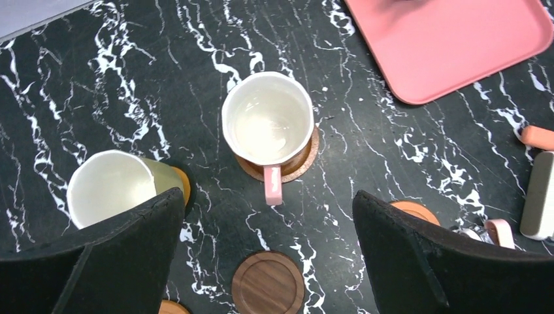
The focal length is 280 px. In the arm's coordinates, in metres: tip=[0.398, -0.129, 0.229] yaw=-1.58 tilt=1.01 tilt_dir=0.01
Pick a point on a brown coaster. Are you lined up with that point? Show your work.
Brown coaster: at (307, 160)
Going straight down, the gripper lands at: (273, 194)
Offset right in the picture: about 0.040 m
Offset up in the picture: about 0.043 m
Picture right, in the arm's axes = (cos(yaw), sin(yaw)) = (cos(-1.58), sin(-1.58)) = (-0.009, -1.000)
Picture up, in the arm's axes = (-sin(yaw), cos(yaw)) = (1.000, -0.009)
Move = offset right * picture right + offset up * picture up = 0.040 * (-0.009, -1.000) + 0.043 * (1.000, -0.009) = (0.043, -0.040) m
Goal = tip + move = (0.398, -0.129) + (0.043, -0.040) = (0.441, -0.169) m
Distance to move = sqrt(0.043^2 + (-0.040)^2) = 0.059 m
Lined up (within 0.02 m)? 0.059 >= 0.02, so no
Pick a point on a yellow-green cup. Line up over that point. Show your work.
Yellow-green cup: at (111, 186)
Going straight down, the gripper lands at: (273, 194)
Offset right in the picture: about -0.150 m
Offset up in the picture: about 0.007 m
Picture right, in the arm's axes = (cos(yaw), sin(yaw)) = (cos(-1.58), sin(-1.58)) = (-0.009, -1.000)
Picture up, in the arm's axes = (-sin(yaw), cos(yaw)) = (1.000, -0.009)
Move = offset right * picture right + offset up * picture up = -0.150 * (-0.009, -1.000) + 0.007 * (1.000, -0.009) = (0.008, 0.150) m
Goal = tip + move = (0.398, -0.129) + (0.008, 0.150) = (0.406, 0.021) m
Distance to move = sqrt(0.008^2 + 0.150^2) = 0.150 m
Lined up before the move (within 0.02 m)? 0.150 >= 0.02, so no
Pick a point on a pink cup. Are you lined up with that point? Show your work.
Pink cup: at (268, 124)
Going straight down, the gripper lands at: (273, 194)
Offset right in the picture: about -0.006 m
Offset up in the picture: about 0.068 m
Picture right, in the arm's axes = (cos(yaw), sin(yaw)) = (cos(-1.58), sin(-1.58)) = (-0.009, -1.000)
Picture up, in the arm's axes = (-sin(yaw), cos(yaw)) = (1.000, -0.009)
Move = offset right * picture right + offset up * picture up = -0.006 * (-0.009, -1.000) + 0.068 * (1.000, -0.009) = (0.068, 0.005) m
Goal = tip + move = (0.398, -0.129) + (0.068, 0.005) = (0.466, -0.124) m
Distance to move = sqrt(0.068^2 + 0.005^2) = 0.068 m
Lined up (within 0.02 m)? 0.068 >= 0.02, so no
